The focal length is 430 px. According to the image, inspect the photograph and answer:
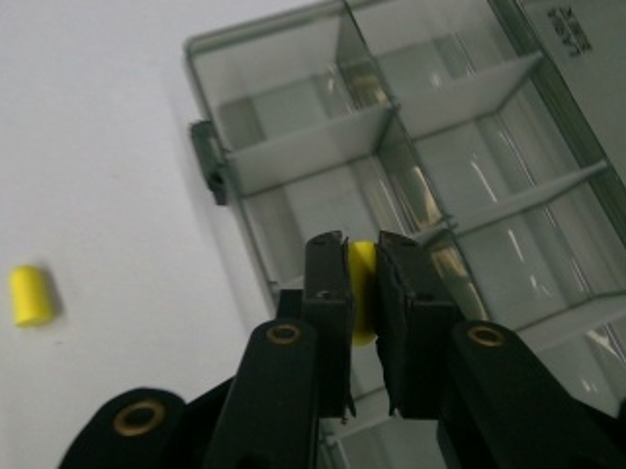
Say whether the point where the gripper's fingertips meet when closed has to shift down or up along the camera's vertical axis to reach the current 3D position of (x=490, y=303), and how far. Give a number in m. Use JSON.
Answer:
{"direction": "down", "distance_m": 0.023}

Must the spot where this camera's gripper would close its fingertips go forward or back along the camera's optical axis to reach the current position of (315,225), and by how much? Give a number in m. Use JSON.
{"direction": "forward", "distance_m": 0.072}

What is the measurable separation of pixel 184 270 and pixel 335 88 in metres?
0.11

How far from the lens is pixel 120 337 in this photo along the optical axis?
0.17 meters

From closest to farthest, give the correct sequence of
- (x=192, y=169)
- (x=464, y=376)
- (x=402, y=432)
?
(x=464, y=376) < (x=402, y=432) < (x=192, y=169)

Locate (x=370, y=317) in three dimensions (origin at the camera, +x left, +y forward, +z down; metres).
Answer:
(-0.013, 0.092, 0.018)

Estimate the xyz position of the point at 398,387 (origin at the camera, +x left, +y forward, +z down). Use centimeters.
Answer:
(-1.5, 7.5, 2.7)

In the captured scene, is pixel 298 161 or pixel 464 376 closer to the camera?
pixel 464 376

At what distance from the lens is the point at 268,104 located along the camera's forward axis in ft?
0.65

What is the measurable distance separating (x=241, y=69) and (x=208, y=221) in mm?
66

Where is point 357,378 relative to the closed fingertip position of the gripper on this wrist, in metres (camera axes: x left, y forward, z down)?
(-0.008, 0.059, 0.052)

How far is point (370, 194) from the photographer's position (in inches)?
7.40

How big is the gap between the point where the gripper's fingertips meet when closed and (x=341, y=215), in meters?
0.07

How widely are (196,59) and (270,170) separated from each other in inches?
1.99

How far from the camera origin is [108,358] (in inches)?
6.75

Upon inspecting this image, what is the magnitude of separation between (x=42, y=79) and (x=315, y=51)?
0.13m

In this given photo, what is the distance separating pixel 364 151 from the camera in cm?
18.6

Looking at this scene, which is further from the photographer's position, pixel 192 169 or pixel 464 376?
pixel 192 169

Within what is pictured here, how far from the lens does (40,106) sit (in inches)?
7.76

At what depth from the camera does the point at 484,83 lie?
0.16 m

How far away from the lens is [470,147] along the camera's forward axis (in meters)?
0.20

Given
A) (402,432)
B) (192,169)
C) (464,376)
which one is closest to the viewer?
(464,376)

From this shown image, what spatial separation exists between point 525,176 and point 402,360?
15.2 cm

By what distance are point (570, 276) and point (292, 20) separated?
0.518ft

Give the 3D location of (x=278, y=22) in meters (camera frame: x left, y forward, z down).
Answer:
(0.013, 0.164, -0.082)

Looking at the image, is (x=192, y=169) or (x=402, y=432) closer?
(x=402, y=432)

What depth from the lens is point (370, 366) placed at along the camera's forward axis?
17.2 centimetres
